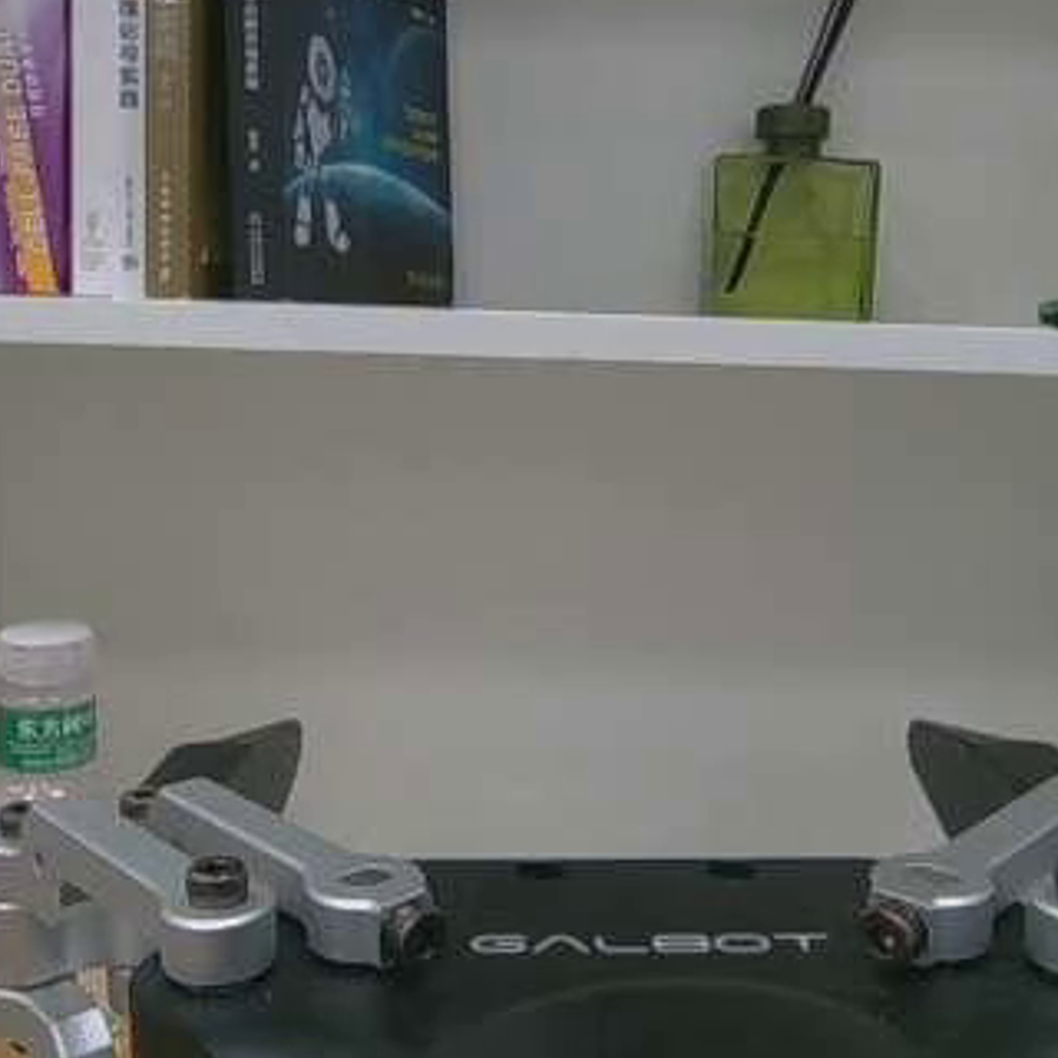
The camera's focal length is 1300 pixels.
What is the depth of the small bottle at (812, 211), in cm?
70.1
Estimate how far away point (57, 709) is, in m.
0.545
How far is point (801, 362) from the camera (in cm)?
40.2
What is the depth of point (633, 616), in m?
0.764
